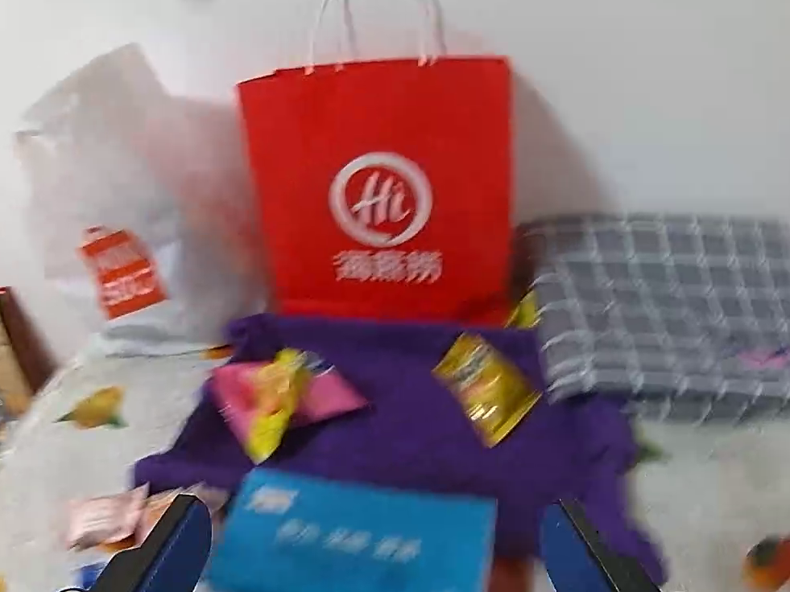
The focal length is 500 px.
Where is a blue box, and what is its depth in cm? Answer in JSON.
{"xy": [359, 569], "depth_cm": 24.4}
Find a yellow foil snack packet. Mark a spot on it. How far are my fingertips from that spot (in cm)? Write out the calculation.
Where the fingertips would meet: pixel (380, 507), depth ≈ 12.9 cm
Yellow foil snack packet: pixel (489, 387), depth ≈ 38.1 cm
Forward = object depth − fingertip depth = 38.1 − 12.9 = 25.2 cm
Right of the fingertips ≈ 8.7 cm
Down from the fingertips ≈ -2.3 cm
Distance = √(forward² + right² + down²) = √(25.2² + 8.7² + (-2.3)²) = 26.8 cm
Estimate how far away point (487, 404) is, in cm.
38.2
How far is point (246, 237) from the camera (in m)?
0.487
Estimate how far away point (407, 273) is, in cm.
44.2
